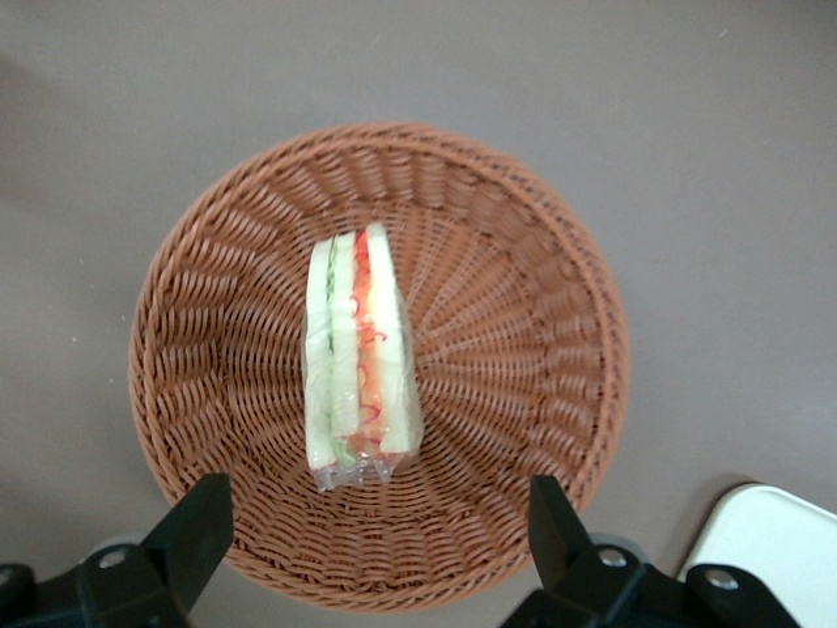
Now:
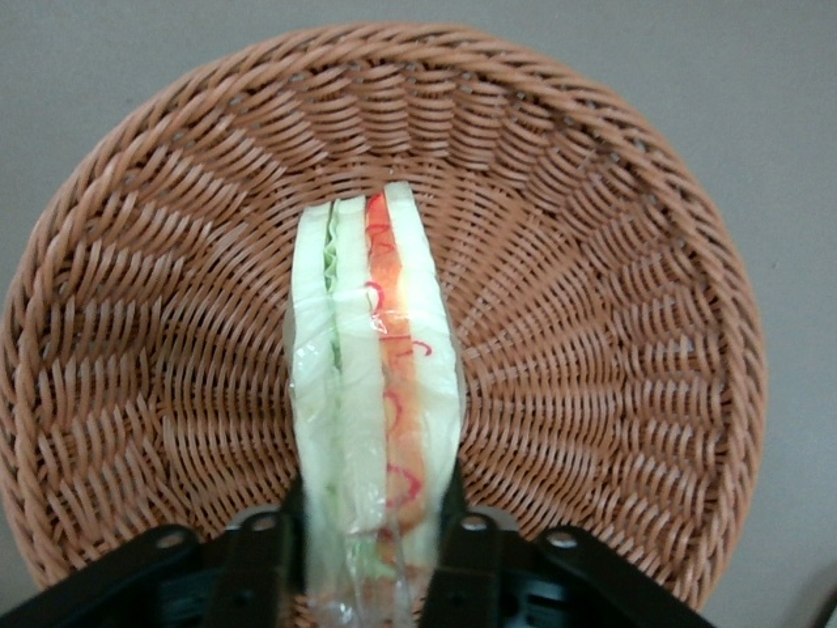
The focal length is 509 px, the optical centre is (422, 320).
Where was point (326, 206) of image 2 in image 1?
[329, 241]
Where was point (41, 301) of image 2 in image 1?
[157, 311]
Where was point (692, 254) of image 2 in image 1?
[573, 262]
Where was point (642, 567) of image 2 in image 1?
[555, 474]
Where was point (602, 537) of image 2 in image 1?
[533, 458]
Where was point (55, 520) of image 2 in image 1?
[169, 448]
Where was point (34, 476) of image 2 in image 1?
[156, 420]
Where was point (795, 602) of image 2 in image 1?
[684, 505]
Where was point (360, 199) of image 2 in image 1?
[351, 234]
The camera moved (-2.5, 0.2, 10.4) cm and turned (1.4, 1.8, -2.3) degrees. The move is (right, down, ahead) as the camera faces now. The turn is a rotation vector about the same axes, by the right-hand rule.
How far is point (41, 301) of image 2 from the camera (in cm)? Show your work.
In image 1: (157, 311)
Lens distortion: small
With the camera's turn undone = (157, 311) rotated by (-1.4, -1.8, 2.3) degrees = (137, 312)
Shift in x = 137 − 41 = 96 px
Pixels from centre = 137 − 422 = -285 px
Depth = (focal length × move right − pixels from centre × move ahead) ÷ shift = (509 × (-2.5) − (-285) × 10.4) ÷ 96 = (-1272.5 − (-2964)) ÷ 96 = 1691.5 ÷ 96 = 17.6 cm
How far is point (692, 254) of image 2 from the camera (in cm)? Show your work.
In image 1: (573, 262)
Lens distortion: small
With the camera's turn undone = (573, 262) rotated by (-1.4, -1.8, 2.3) degrees = (557, 281)
Shift in x = 557 − 692 = -135 px
Pixels from centre = 557 − 422 = 135 px
Depth = (focal length × move right − pixels from centre × move ahead) ÷ shift = (509 × (-2.5) − 135 × 10.4) ÷ (-135) = (-1272.5 − 1404) ÷ (-135) = -2676.5 ÷ (-135) = 19.8 cm
